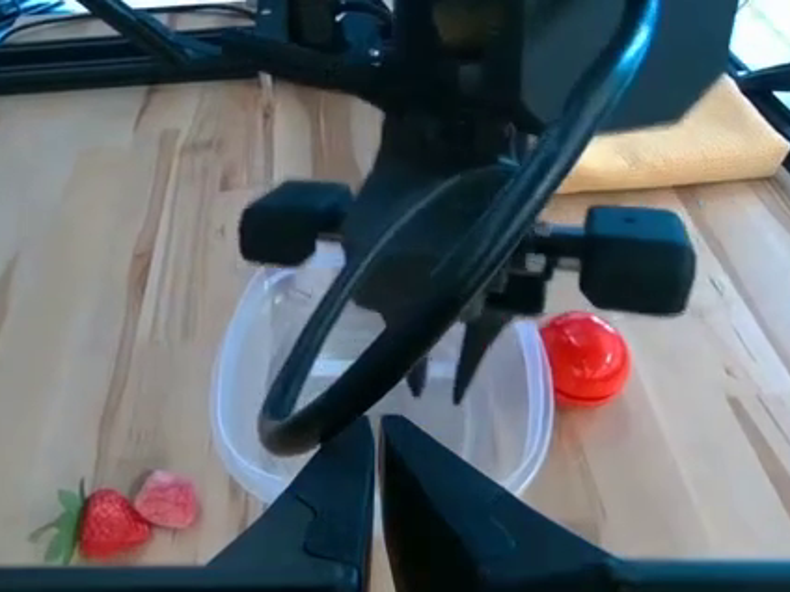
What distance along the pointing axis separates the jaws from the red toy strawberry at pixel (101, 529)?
Estimated 14.8 cm.
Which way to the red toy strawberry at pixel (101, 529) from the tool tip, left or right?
For the red toy strawberry at pixel (101, 529), it's left.
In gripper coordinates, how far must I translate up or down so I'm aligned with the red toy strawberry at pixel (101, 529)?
In the gripper's frame, the vertical correction needed to align with the red toy strawberry at pixel (101, 529) is 13.7 cm down.
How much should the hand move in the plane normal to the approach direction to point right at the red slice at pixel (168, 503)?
The sideways and vertical offset from the gripper's axis to the red slice at pixel (168, 503) is 9.0 cm left and 13.4 cm down.
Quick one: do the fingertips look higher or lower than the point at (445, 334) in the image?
The fingertips are lower in the image.
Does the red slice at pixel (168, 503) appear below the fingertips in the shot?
Yes.
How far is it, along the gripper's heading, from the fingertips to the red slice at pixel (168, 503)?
16.5 cm forward.
